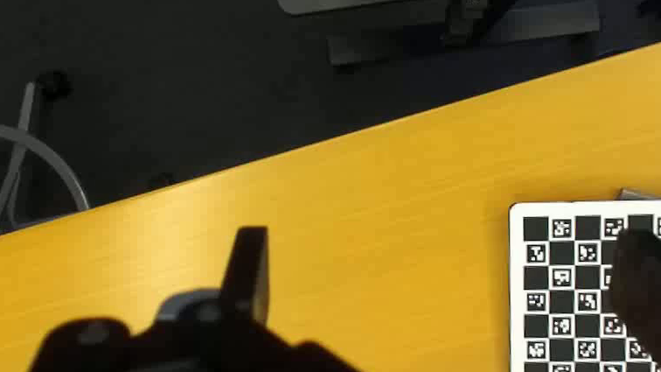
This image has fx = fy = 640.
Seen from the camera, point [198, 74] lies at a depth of 165 cm.
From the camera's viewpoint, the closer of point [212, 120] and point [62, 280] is point [62, 280].
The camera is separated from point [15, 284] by 58 cm.
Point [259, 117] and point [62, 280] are 109 cm apart.
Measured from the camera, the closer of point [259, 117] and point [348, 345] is point [348, 345].
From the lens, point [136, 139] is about 168 cm away.
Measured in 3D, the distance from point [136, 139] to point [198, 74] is 24 cm.
